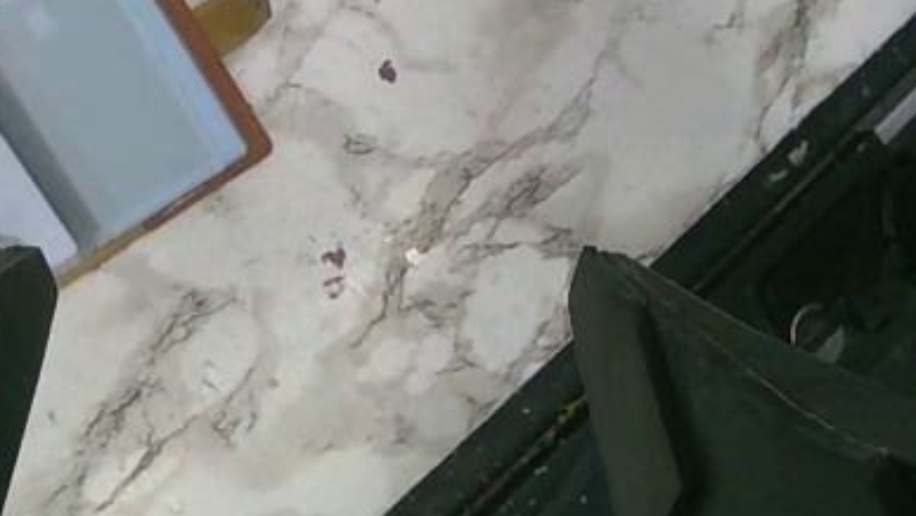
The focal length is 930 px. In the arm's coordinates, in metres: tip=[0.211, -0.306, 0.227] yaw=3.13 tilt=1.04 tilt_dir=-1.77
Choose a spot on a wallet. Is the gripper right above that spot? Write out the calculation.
Wallet: pixel (55, 119)
Spot straight below the gripper: (161, 279)
Gap right in the picture ~ -0.042 m
Gap up in the picture ~ 0.056 m
Picture right, in the arm's axes = (cos(yaw), sin(yaw)) = (cos(3.13), sin(3.13)) = (-1.000, 0.012)
Picture up, in the arm's axes = (-sin(yaw), cos(yaw)) = (-0.012, -1.000)
Move = gap right * picture right + gap up * picture up = -0.042 * (-1.000, 0.012) + 0.056 * (-0.012, -1.000) = (0.041, -0.057) m
New position = tip + move = (0.211, -0.306) + (0.041, -0.057) = (0.252, -0.363) m
Distance to move = sqrt(0.041**2 + (-0.057)**2) = 0.070 m
Lined up (within 0.02 m)? 0.070 >= 0.02, so no
